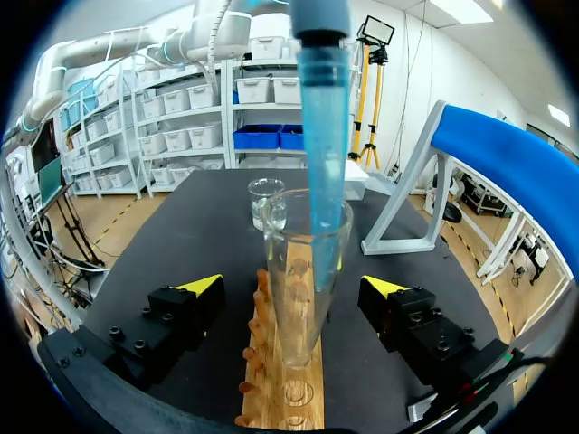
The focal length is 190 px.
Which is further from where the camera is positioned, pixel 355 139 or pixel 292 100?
pixel 355 139

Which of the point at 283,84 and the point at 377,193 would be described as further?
the point at 283,84

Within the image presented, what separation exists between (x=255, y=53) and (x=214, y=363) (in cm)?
187.4

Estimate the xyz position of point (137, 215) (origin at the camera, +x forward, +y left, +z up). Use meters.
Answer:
(1.598, 1.739, -0.051)

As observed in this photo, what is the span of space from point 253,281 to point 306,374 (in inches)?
7.06

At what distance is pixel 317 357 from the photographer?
4.21 inches

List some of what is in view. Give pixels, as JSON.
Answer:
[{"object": "test tube", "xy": [289, 299]}]

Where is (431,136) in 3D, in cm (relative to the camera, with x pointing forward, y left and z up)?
(19.5, -18.6, 10.0)

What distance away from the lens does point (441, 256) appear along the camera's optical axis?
29.5 centimetres

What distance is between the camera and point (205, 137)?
5.282 ft

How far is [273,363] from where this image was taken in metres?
0.149

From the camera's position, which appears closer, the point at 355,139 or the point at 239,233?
the point at 239,233

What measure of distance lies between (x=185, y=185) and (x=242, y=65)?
1.369m

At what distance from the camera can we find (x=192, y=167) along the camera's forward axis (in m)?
1.774

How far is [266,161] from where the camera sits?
2006 mm

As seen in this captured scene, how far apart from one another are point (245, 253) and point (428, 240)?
348mm

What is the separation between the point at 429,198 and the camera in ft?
5.889

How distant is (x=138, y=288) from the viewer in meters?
0.212
